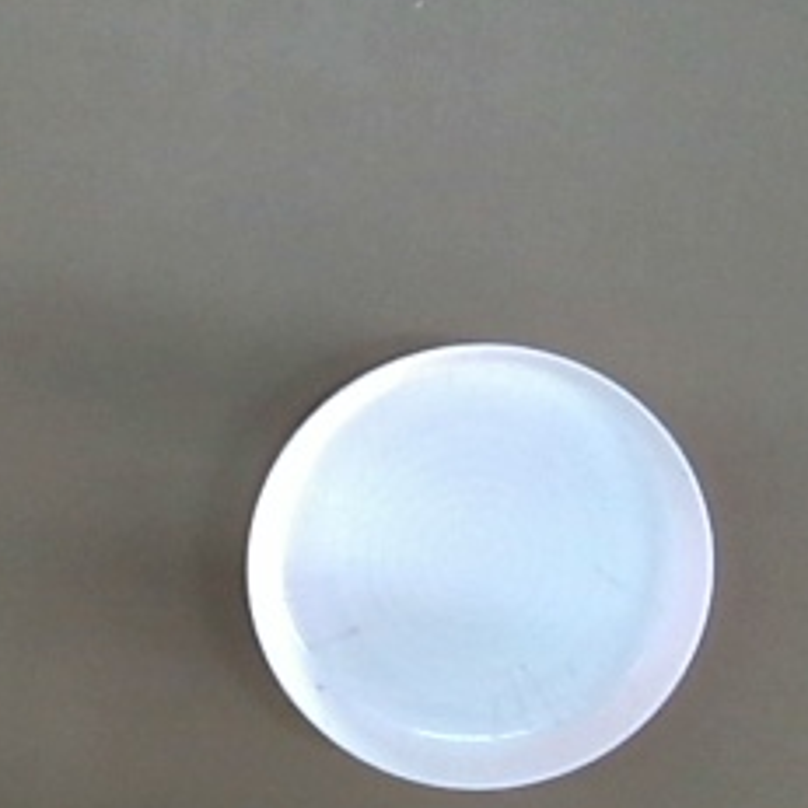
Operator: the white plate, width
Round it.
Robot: roughly 0.19 meters
